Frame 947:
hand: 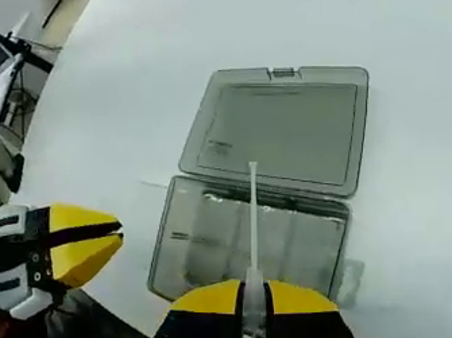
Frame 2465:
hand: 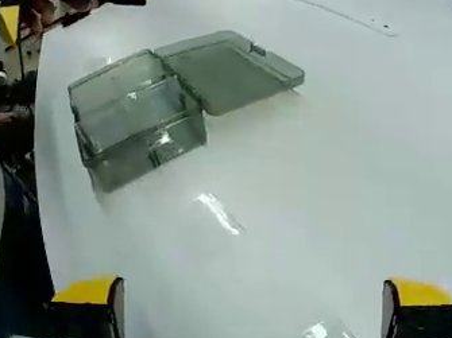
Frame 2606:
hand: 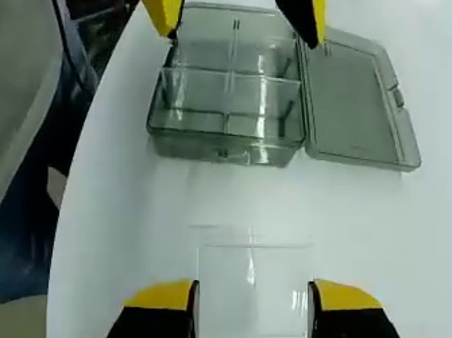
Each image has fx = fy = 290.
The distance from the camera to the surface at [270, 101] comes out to 26.9cm.
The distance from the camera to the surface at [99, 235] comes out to 20.7cm.
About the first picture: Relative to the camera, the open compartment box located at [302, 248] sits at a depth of 23.6cm.
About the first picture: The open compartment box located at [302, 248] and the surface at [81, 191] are 35.7cm apart.
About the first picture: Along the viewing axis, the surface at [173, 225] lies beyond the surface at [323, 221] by 3.9cm.
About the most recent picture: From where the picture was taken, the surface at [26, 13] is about 15.7cm away.
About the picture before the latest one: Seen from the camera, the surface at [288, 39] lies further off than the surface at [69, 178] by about 13.7cm.
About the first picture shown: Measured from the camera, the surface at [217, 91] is 29.9cm away.
